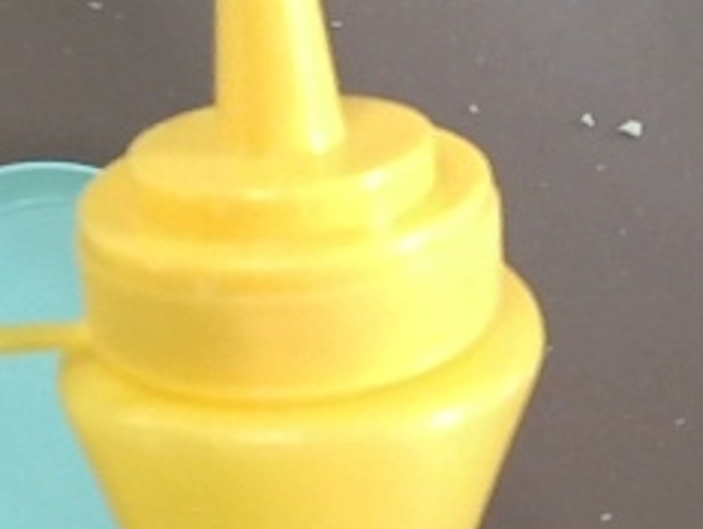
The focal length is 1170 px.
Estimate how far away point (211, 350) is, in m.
0.097
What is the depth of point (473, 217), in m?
0.103
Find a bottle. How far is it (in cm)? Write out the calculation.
Position in the image: (295, 386)
Endpoints: (86, 335), (503, 459)
Span in pixels = sqrt((503 - 86)^2 + (459 - 335)^2) = 435 px
Real span: about 3.9 cm
Depth = focal length * real span / span in pixels = 1170 * 3.9 / 435 = 10.5 cm
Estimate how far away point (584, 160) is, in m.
0.462
